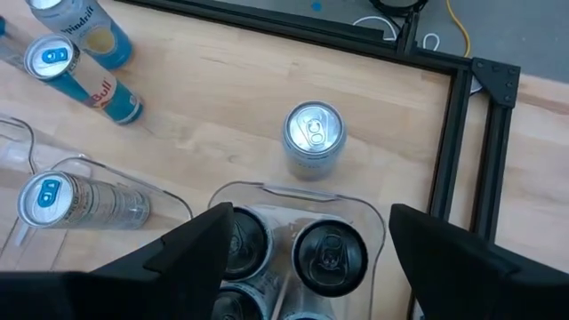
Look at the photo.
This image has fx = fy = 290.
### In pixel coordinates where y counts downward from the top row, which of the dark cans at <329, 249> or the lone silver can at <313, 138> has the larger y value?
The dark cans.

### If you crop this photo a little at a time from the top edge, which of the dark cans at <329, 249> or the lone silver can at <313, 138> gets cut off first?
The lone silver can.

